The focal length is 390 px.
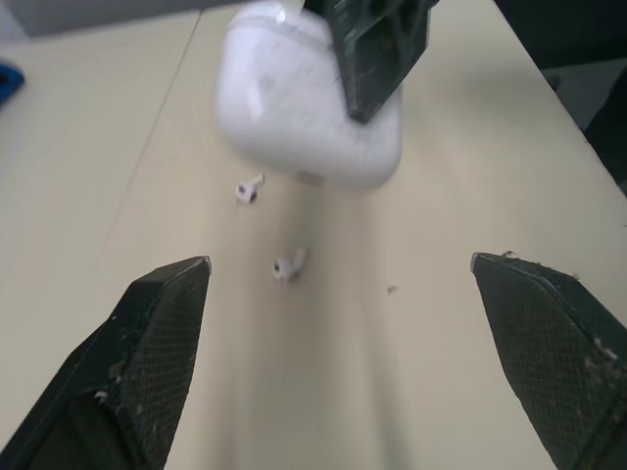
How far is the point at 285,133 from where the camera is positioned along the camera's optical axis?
3.86 inches

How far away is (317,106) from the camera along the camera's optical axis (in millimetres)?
103

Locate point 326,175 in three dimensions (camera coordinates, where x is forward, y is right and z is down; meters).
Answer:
(0.110, 0.004, -0.017)

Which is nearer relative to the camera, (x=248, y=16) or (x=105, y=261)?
(x=248, y=16)

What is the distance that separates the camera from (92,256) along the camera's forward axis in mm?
294

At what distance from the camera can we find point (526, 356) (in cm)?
7.6

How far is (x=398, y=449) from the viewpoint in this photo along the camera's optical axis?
18.4cm

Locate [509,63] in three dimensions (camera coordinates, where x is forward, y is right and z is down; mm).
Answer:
(357, 185, -162)

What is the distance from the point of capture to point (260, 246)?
272mm

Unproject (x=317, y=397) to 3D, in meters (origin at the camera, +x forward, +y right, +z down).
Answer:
(0.206, 0.002, 0.088)

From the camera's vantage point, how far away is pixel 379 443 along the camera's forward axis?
0.188 meters

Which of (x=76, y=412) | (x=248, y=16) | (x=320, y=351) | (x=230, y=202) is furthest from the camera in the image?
(x=230, y=202)

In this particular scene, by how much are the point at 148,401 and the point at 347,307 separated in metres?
0.178

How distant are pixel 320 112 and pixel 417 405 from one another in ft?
0.525

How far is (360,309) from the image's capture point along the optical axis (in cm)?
23.2

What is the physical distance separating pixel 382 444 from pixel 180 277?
0.157 m

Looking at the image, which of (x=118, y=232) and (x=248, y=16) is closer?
(x=248, y=16)

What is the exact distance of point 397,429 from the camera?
0.623ft

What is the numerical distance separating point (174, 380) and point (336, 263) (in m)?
0.184

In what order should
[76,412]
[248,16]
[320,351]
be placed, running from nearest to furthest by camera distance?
[76,412]
[248,16]
[320,351]

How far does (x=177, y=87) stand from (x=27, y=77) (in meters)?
0.274

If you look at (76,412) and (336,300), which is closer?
(76,412)
